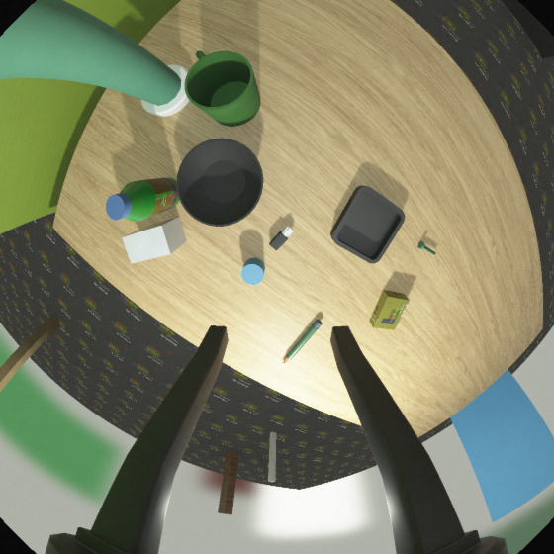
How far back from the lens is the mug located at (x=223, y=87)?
approx. 251mm
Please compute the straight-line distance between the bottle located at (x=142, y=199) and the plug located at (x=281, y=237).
approx. 206mm
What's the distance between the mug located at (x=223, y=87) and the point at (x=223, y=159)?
approx. 120mm
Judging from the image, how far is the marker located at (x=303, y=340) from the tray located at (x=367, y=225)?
approx. 247mm
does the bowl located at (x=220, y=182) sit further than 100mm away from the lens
yes
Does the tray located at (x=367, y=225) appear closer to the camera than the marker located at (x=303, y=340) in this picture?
yes
